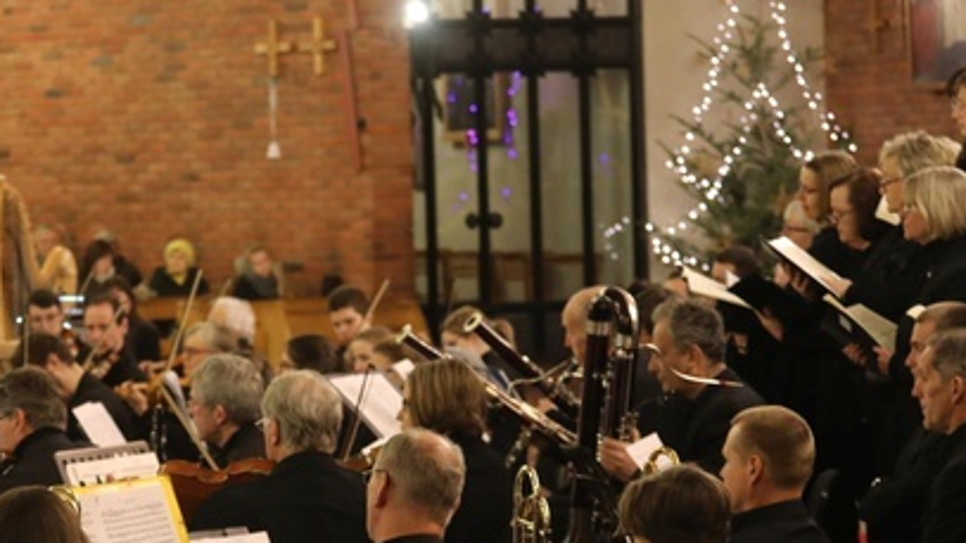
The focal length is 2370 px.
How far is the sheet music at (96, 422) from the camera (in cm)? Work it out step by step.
Opposite edges: (83, 403), (113, 447)
Real span ~ 20.5 cm
Span in pixels = sqrt((113 - 83)**2 + (447 - 403)**2) = 53 px
Distance = focal length * real span / span in pixels = 2370 * 20.5 / 53 = 916.7 cm
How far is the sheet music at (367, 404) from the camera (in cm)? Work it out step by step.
Opposite edges: (344, 374), (397, 432)
Real span ~ 30.2 cm
Span in pixels = sqrt((397 - 344)**2 + (432 - 374)**2) = 79 px
Distance = focal length * real span / span in pixels = 2370 * 30.2 / 79 = 906.0 cm
